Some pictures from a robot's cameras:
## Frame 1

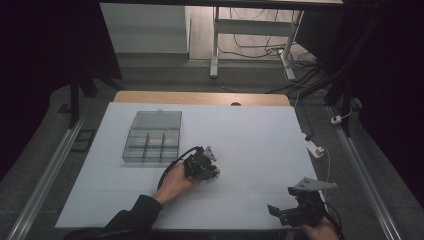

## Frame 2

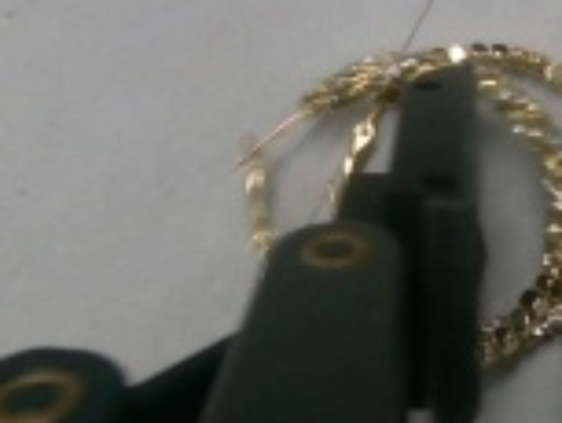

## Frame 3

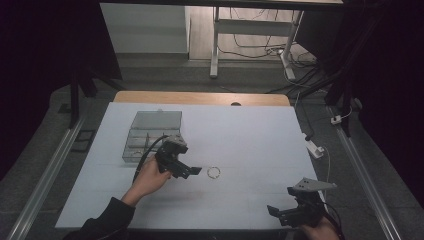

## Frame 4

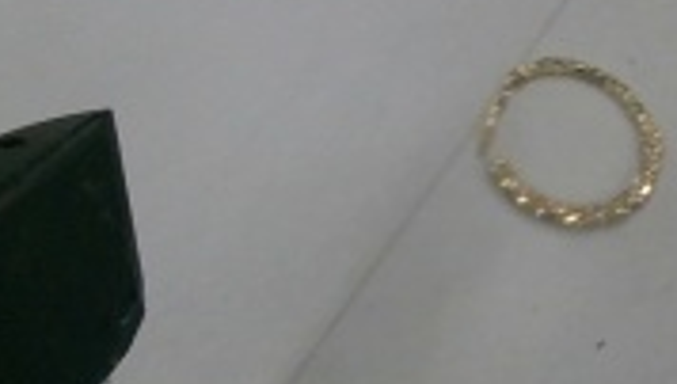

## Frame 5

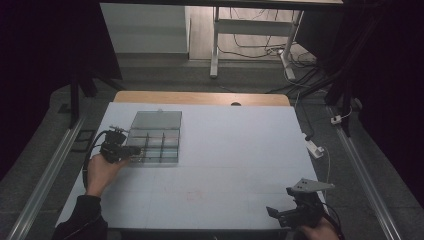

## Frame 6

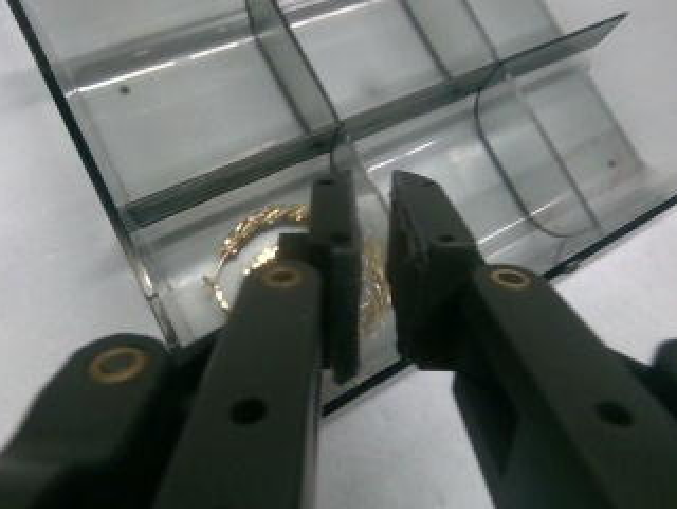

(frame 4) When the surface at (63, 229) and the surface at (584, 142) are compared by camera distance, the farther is the surface at (584, 142).
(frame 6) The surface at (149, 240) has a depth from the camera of 13 cm.
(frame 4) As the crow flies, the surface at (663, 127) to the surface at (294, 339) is 10 cm.
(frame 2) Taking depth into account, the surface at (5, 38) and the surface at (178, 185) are 3 cm apart.
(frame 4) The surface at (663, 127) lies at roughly 19 cm from the camera.
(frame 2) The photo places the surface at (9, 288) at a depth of 12 cm.
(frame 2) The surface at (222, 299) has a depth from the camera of 11 cm.
